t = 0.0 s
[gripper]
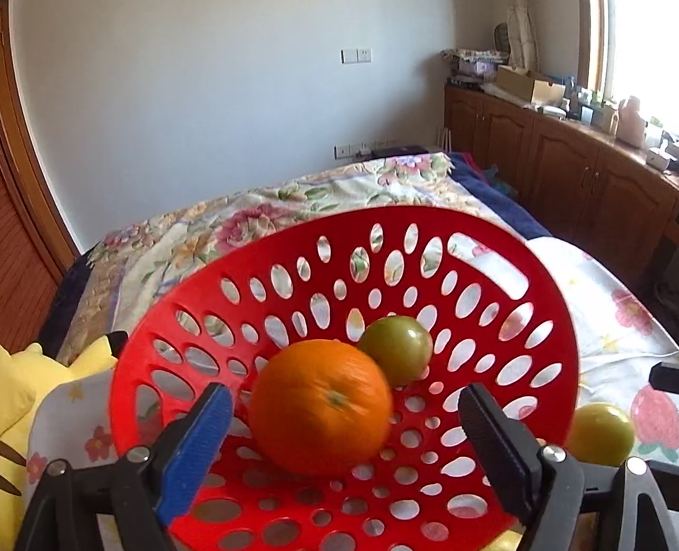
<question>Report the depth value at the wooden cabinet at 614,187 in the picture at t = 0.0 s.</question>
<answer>around 0.901m</answer>
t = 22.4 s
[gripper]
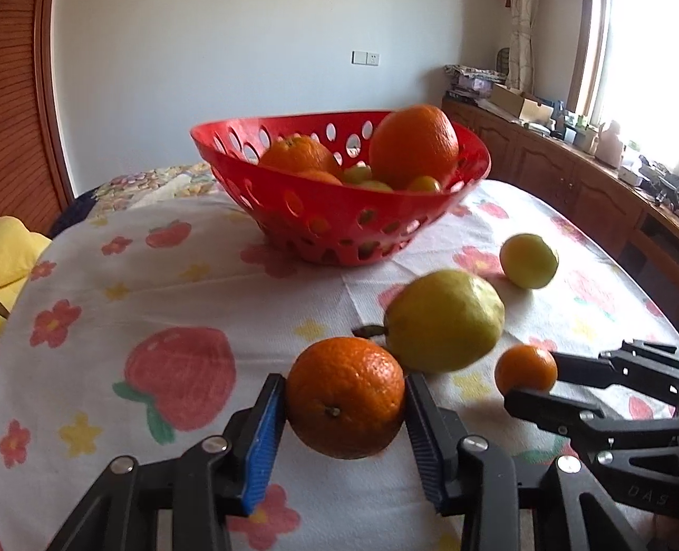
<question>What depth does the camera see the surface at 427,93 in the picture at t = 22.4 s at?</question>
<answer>around 1.921m</answer>
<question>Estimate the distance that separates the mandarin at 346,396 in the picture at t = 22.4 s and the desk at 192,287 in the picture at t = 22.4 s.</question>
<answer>around 0.178m</answer>
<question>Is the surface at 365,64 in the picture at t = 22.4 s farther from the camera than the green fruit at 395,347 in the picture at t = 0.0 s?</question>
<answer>yes</answer>
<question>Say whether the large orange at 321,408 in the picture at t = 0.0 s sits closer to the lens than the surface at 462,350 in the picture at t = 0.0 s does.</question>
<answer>yes</answer>
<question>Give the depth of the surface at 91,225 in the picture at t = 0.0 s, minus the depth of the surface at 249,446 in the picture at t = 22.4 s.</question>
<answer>1.541m</answer>
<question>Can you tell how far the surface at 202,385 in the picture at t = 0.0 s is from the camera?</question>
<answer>around 0.185m</answer>
